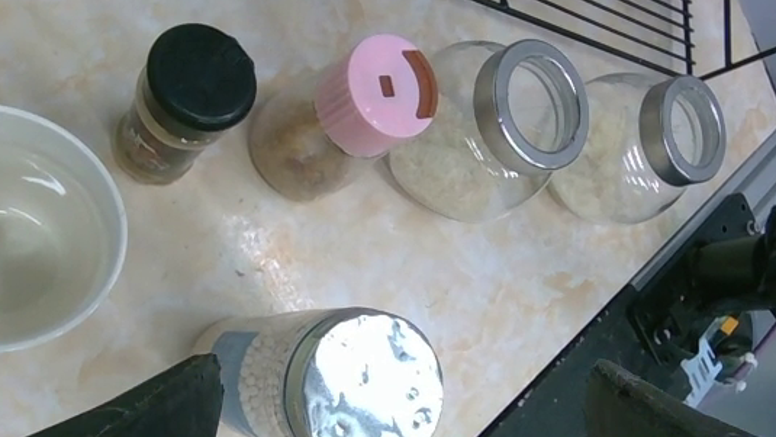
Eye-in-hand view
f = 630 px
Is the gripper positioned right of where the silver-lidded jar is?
yes
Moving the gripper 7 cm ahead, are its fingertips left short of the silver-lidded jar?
no
